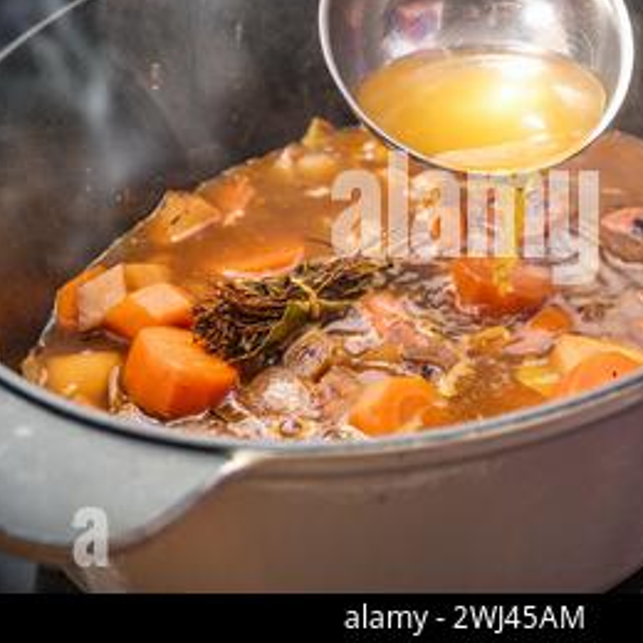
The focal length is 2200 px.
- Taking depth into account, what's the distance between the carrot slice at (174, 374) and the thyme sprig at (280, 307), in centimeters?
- 4 cm
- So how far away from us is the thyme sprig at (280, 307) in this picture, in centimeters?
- 68 cm
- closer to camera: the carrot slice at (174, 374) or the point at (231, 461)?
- the point at (231, 461)
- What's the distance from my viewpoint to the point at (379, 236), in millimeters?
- 729 mm
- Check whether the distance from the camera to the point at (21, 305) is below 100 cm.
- yes
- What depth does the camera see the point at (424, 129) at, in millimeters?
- 684 mm
